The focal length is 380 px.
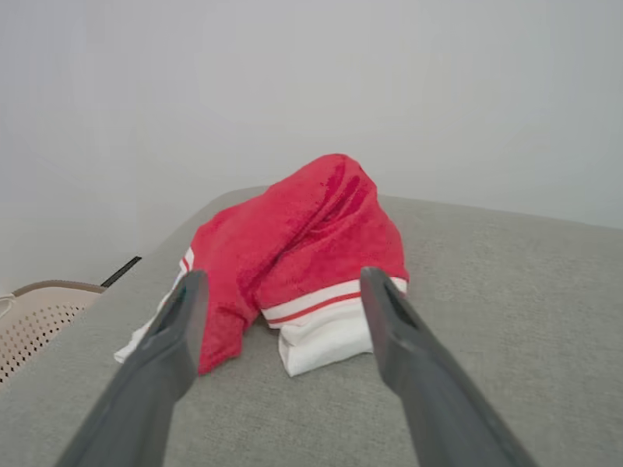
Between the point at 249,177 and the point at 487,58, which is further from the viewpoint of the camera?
the point at 249,177

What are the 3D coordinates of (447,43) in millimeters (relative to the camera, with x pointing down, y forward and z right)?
(-259, 524, 184)

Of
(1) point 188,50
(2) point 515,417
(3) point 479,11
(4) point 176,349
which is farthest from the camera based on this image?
(1) point 188,50

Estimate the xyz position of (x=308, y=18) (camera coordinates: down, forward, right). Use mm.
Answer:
(-311, 544, -4)

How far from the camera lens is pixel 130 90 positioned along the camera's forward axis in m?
0.71

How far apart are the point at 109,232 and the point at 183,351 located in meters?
0.91

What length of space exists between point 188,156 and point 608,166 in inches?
27.16

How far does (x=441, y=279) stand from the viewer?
1.088ft

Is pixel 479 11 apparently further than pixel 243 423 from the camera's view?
Yes

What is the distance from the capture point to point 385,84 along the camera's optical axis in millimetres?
571

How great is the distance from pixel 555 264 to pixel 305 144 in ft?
1.37

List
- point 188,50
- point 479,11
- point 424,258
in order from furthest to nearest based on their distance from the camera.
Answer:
point 188,50
point 479,11
point 424,258

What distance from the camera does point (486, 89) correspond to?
1.788 ft

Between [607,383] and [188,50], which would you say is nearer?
[607,383]

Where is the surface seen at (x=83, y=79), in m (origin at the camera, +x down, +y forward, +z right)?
(-0.305, 0.713, -0.451)

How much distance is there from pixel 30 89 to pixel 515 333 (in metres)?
0.79

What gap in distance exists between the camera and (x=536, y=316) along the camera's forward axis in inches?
11.57

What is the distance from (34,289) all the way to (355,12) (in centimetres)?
76.0

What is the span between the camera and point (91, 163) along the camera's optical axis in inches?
30.79

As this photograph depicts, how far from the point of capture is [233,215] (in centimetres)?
31.1

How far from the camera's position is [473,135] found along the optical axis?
1.903 ft

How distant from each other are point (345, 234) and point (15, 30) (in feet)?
2.22

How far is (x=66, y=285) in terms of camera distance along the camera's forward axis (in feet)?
2.45
